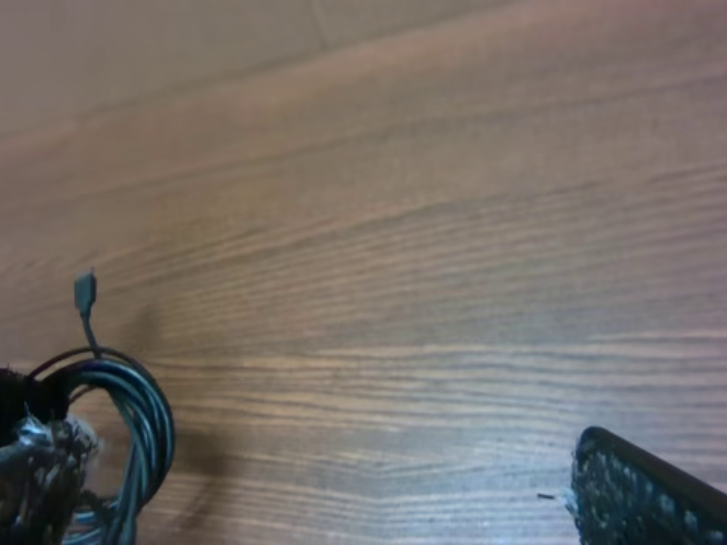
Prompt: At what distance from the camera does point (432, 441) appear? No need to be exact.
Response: 286 mm

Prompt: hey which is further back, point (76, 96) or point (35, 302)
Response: Point (76, 96)

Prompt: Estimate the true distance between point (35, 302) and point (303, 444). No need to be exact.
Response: 334 mm

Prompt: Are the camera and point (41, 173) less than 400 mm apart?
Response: No

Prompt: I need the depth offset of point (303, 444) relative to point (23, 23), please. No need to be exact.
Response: -244 mm

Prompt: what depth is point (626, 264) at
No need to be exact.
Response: 312 mm

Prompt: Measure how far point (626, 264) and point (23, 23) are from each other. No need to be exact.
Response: 675 mm

